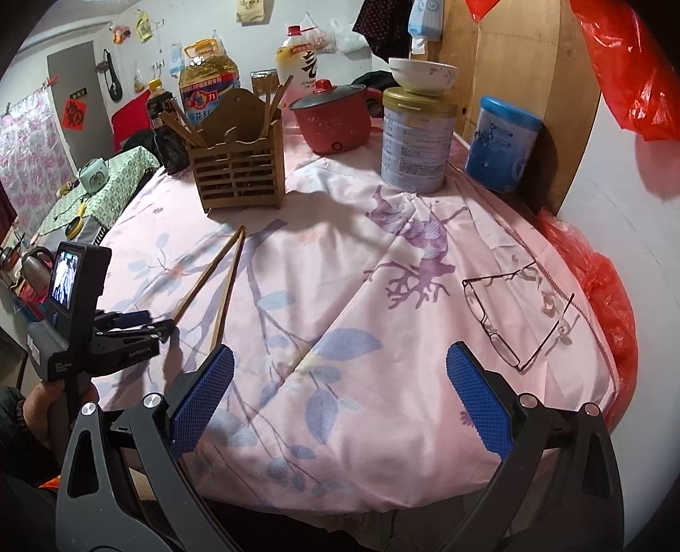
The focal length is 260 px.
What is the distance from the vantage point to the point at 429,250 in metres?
0.340

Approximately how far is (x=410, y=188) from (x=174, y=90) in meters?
2.912

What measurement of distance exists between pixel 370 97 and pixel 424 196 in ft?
0.855

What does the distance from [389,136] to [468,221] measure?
7.56 inches

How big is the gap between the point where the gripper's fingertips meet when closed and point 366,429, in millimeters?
120

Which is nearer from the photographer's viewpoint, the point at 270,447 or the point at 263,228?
the point at 270,447

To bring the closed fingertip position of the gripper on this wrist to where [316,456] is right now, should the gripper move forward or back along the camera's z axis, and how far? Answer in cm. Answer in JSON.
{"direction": "forward", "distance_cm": 4.8}

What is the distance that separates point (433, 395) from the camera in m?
0.211

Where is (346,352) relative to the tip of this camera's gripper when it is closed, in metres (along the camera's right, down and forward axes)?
(0.005, 0.043, 0.121)

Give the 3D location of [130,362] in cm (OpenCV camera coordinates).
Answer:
(-17.9, 7.8, 15.9)

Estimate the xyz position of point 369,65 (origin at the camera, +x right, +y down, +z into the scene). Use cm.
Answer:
(27.1, -197.2, 191.8)

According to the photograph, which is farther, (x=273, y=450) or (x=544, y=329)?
(x=544, y=329)

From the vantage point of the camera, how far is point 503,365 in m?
0.225

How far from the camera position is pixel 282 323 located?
0.273 meters

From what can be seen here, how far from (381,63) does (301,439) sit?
2.455 metres

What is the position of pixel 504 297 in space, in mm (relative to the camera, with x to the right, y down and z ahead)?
(205, 33, 281)

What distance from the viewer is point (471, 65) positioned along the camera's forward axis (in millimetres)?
511

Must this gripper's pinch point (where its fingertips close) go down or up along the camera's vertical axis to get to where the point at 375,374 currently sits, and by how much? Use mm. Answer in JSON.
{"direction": "down", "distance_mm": 61}

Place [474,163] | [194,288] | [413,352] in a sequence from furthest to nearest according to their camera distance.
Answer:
[474,163] → [194,288] → [413,352]

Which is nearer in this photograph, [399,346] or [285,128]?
[399,346]

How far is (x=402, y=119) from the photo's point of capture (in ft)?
1.154

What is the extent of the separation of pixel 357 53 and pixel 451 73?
7.594ft

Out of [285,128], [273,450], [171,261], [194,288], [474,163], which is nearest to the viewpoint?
[273,450]

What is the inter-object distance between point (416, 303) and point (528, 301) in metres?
0.159

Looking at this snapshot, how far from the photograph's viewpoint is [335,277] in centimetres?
31.4

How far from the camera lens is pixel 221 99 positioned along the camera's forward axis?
0.326 metres

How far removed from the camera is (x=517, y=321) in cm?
25.8
